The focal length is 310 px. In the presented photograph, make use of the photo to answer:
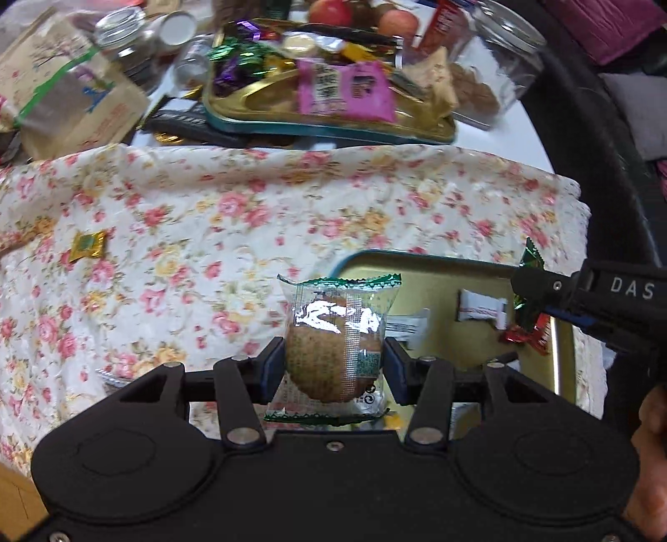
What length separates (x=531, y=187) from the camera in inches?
14.73

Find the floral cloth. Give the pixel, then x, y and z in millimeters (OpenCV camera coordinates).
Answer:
(250,209), at (-84, -61, 292)

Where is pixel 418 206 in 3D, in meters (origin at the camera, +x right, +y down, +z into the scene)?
(0.092, -0.073, 0.333)

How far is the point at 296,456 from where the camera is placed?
5.4 centimetres

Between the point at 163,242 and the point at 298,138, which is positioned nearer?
the point at 163,242

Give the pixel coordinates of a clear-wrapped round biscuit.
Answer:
[335, 346]

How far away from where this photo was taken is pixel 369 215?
316 millimetres

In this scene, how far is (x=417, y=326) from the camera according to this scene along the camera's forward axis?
26.7cm

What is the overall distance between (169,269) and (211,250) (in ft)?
0.147

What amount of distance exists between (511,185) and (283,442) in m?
0.431

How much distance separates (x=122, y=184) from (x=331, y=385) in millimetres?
282

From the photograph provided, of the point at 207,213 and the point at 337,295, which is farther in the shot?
the point at 207,213

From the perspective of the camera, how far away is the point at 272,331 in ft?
0.859

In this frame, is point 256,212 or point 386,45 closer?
point 256,212

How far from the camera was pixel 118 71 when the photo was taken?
0.803ft

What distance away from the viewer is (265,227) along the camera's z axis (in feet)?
0.950

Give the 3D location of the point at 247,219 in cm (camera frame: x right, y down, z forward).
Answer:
(-8.6, -5.0, 28.8)

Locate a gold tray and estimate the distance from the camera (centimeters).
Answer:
(437, 267), 30.2 centimeters

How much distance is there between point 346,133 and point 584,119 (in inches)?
29.02

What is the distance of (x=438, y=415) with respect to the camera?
0.067 metres

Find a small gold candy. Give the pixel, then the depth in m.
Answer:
(88, 245), 0.231 m
